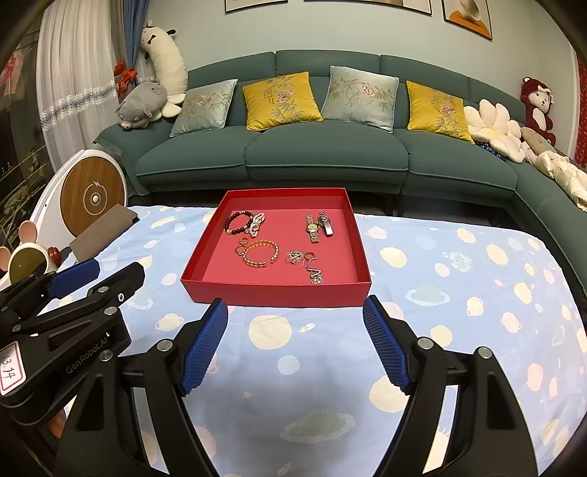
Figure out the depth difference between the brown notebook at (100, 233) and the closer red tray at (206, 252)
8.0 centimetres.
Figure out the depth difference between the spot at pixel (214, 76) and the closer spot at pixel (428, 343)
119.5 centimetres.
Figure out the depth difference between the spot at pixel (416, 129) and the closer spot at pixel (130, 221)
55.5 centimetres.
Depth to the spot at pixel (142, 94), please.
93.0 centimetres.
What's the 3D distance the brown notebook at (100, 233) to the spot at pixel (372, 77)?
143.8 centimetres.
